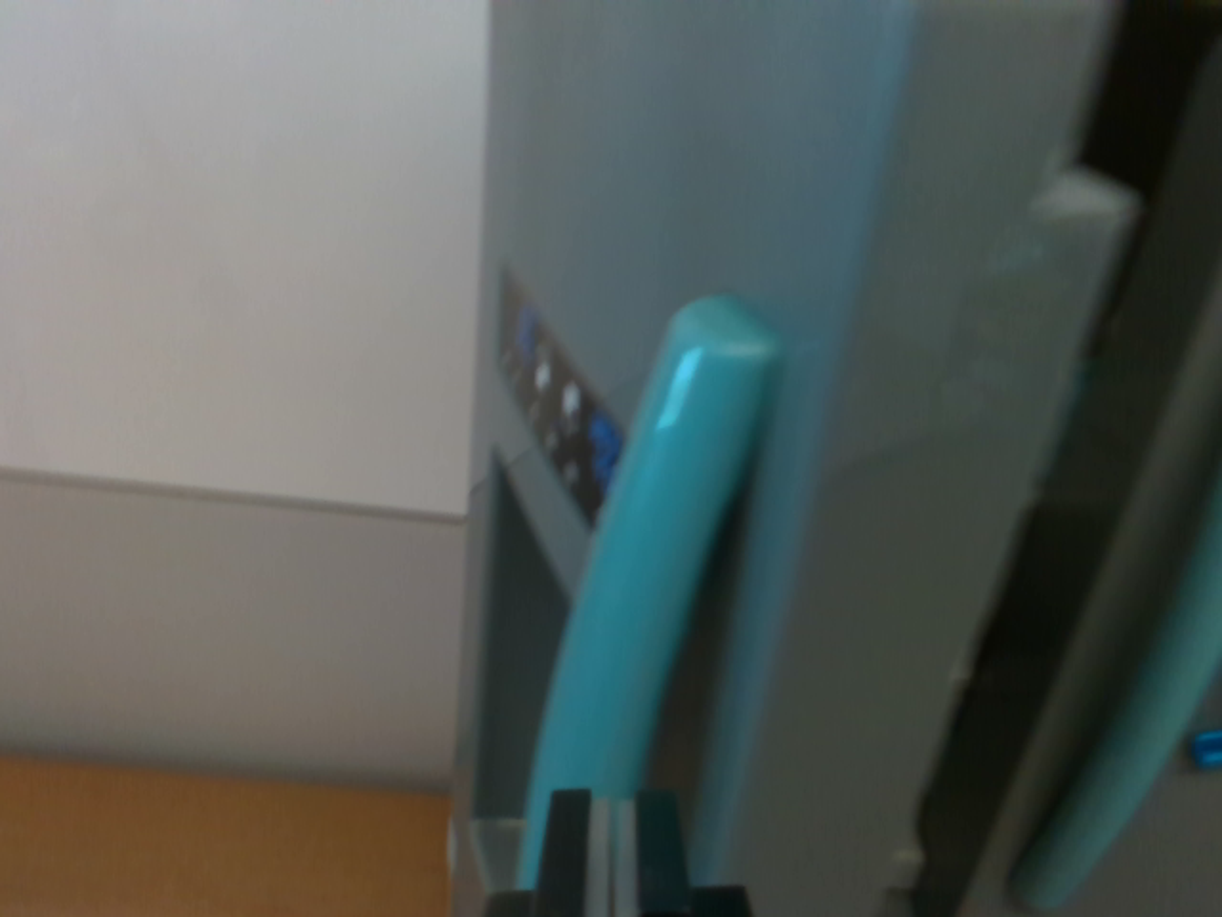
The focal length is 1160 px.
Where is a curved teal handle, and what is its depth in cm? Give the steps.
Position in the image: (680, 469)
Endpoints: (583, 579), (686, 613)
Size in pixels = √((686 - 583)² + (613 - 579)²) = 108 px
Physical size ≈ 1.8 cm
Depth = focal length × physical size / size in pixels = 1160 × 1.8 / 108 = 19.3 cm
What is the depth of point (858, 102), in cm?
14.8
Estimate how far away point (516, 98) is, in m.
0.30
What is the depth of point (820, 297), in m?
0.16
